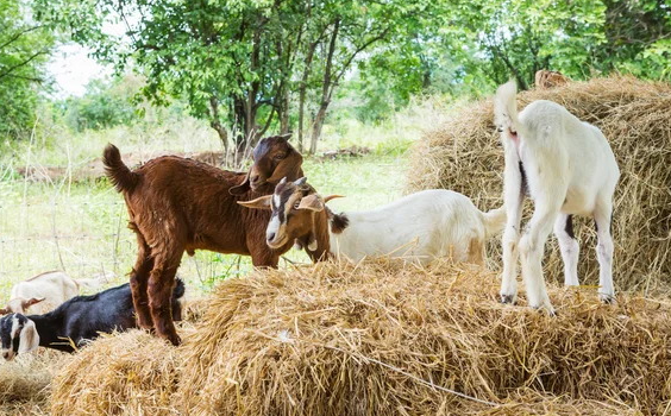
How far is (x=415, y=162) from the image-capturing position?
5.48 m

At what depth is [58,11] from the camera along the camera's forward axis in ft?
33.4

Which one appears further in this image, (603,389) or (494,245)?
(494,245)

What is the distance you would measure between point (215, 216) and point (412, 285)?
964 mm

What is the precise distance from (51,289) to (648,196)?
4.45 meters

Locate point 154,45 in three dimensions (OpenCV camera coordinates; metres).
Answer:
(-2.78, -2.49, 10.97)

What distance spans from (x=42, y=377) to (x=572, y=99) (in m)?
3.99

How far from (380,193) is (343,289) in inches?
287

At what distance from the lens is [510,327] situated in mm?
2836

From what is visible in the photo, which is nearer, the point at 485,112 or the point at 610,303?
the point at 610,303

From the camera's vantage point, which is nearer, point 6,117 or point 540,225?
point 540,225

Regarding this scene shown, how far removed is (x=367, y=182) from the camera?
10666 mm

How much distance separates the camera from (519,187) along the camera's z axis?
305cm

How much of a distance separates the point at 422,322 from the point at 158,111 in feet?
36.3

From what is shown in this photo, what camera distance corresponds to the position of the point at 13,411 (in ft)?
13.7

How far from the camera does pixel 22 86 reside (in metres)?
13.8

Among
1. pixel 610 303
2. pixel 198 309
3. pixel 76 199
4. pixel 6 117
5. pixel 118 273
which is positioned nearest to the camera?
pixel 610 303

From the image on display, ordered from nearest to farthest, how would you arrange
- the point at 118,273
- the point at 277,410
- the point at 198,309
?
the point at 277,410
the point at 198,309
the point at 118,273

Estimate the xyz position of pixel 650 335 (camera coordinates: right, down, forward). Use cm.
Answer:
(129, 52, 294)

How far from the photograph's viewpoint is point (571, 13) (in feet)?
40.1

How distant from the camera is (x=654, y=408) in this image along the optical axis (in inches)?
111

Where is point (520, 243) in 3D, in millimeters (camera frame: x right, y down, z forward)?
(763, 145, 2959)

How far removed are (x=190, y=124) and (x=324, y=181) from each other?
3115 millimetres
